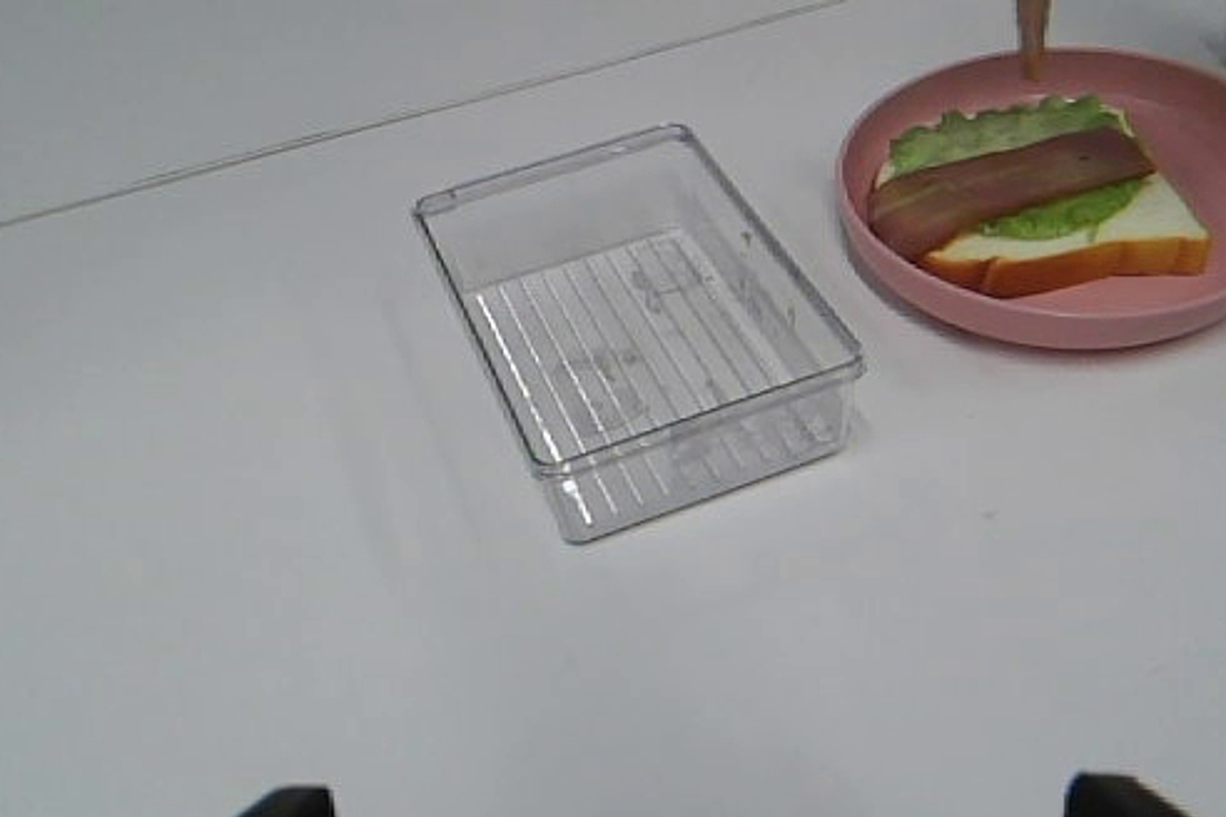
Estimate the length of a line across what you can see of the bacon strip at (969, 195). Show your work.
Physical span ≈ 12.6 cm
Edge pixels: (873, 231), (1127, 137)
Apparent span = √((1127 - 873)² + (231 - 137)²) = 271 px
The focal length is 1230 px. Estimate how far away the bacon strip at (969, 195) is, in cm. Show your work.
Distance = focal length × physical span / apparent span = 1230 × 12.6 / 271 = 57.2 cm
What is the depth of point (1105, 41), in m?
0.687
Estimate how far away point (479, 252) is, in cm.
57.4
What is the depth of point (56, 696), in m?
0.446
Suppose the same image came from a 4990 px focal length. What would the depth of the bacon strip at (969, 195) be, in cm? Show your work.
Distance = focal length × physical span / apparent span = 4990 × 12.6 / 271 = 232.0 cm
